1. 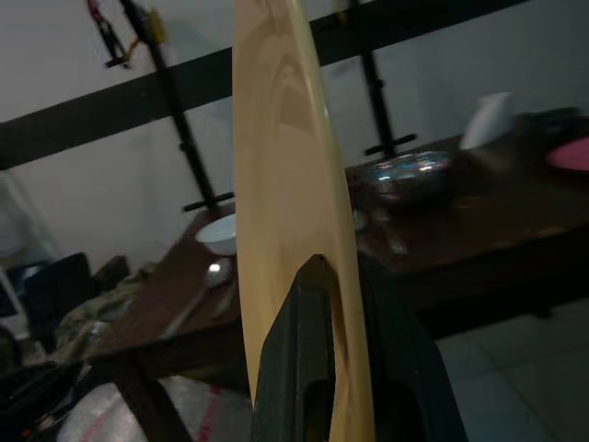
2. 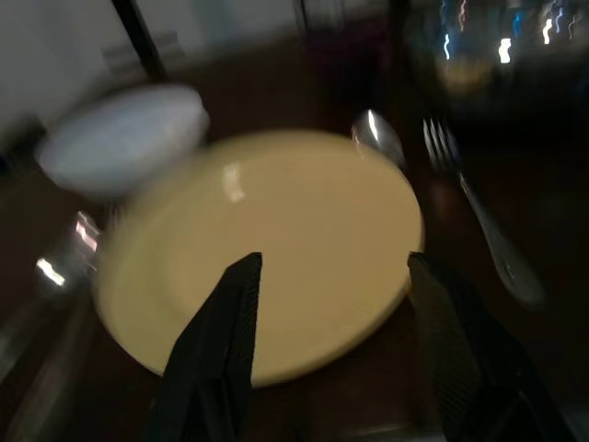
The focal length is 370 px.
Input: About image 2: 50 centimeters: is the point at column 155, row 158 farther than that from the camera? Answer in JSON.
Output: {"value": false}
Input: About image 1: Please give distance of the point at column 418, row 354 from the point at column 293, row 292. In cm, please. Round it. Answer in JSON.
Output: {"value_cm": 3}
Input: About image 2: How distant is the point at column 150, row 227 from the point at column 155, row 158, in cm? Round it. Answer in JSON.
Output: {"value_cm": 5}
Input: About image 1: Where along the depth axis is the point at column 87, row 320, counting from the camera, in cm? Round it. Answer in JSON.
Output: {"value_cm": 128}
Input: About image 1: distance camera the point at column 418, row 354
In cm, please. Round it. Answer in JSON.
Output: {"value_cm": 7}
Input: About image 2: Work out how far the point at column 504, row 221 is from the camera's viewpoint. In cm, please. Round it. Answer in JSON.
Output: {"value_cm": 21}
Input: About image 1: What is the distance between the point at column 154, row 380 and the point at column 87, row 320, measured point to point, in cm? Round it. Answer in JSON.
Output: {"value_cm": 97}
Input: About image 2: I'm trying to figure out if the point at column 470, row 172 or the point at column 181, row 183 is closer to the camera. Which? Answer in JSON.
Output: {"value": "point at column 470, row 172"}
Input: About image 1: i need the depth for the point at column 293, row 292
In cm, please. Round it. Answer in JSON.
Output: {"value_cm": 8}
